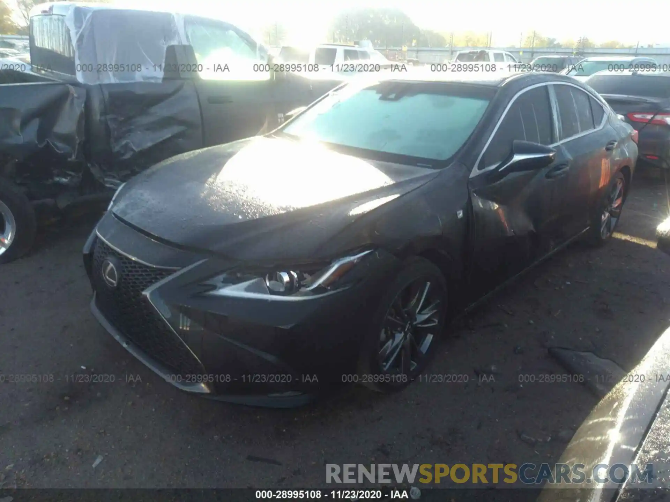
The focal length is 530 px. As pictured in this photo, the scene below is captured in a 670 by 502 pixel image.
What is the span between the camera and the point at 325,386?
2.47 m

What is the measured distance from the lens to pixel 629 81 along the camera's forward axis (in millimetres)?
8141

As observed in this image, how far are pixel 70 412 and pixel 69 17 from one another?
3.60 meters

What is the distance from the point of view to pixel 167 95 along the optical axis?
16.0 feet

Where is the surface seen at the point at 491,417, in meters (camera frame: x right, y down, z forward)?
(0.84, 0.90, 2.83)

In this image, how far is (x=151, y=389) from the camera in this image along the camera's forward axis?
115 inches

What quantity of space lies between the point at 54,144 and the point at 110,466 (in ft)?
9.42

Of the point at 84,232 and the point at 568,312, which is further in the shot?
the point at 84,232

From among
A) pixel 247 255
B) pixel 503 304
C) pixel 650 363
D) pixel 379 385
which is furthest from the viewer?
pixel 503 304

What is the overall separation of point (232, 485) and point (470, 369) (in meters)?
1.59

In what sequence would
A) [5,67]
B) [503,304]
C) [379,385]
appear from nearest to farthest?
1. [379,385]
2. [503,304]
3. [5,67]

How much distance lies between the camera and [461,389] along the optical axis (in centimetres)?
303

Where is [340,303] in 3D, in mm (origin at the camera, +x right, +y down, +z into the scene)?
(24, 232, 2336)

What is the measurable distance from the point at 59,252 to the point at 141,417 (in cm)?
254

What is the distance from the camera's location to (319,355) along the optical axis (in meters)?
2.36

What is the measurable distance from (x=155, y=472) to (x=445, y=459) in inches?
53.4

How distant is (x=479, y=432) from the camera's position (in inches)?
107

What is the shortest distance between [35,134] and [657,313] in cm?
498

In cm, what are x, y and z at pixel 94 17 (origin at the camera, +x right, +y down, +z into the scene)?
(-213, -207, 464)

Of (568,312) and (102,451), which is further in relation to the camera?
(568,312)

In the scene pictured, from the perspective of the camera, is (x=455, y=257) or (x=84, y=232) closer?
(x=455, y=257)

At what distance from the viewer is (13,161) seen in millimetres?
4148

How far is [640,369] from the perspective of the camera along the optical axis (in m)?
1.77
